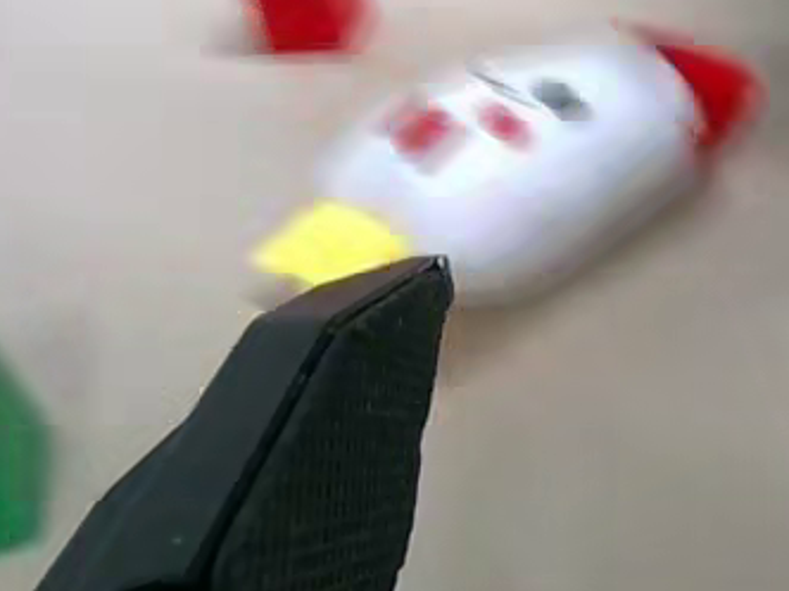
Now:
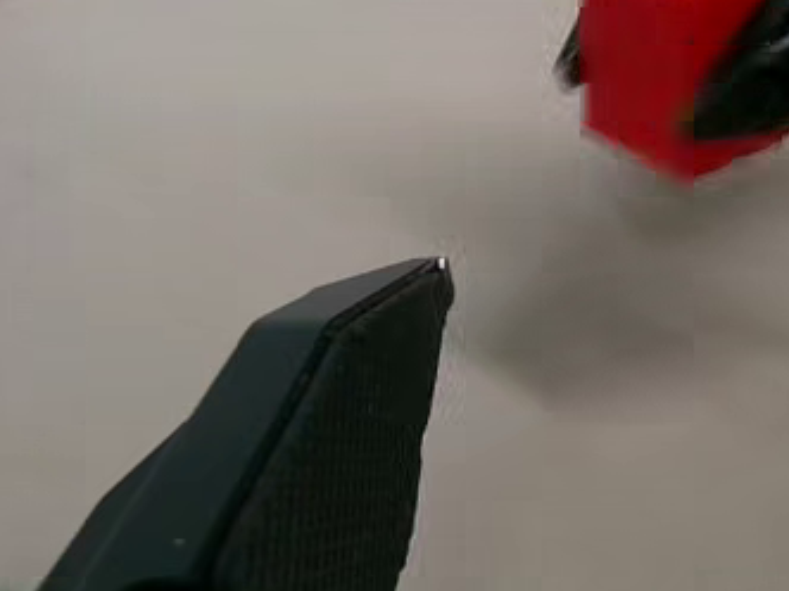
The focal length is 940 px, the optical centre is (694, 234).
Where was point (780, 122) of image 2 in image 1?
moved
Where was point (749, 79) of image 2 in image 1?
moved
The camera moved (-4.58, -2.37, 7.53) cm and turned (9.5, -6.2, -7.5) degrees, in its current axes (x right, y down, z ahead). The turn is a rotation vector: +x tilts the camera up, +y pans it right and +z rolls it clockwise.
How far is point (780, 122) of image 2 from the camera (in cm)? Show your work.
Match in image 1: it moved, so can't triangulate
Depth by eye ≈ 19.2 cm
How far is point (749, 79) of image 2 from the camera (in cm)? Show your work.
Match in image 1: it moved, so can't triangulate
Depth by eye ≈ 18.5 cm
